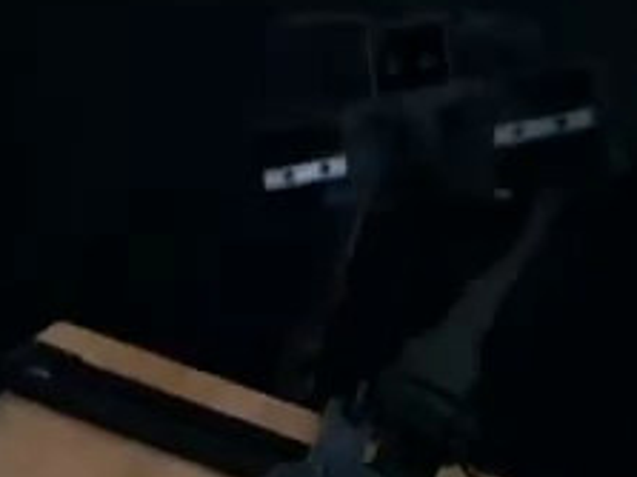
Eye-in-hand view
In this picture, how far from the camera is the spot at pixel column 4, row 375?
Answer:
Maybe 80.6 cm.
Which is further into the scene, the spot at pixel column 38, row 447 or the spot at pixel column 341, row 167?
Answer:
My answer is the spot at pixel column 38, row 447.
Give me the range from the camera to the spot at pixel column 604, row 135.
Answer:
Estimated at 47.3 cm.
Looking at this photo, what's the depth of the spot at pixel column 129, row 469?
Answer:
74.2 cm from the camera.
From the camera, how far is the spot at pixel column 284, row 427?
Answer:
It's about 87.7 cm away.
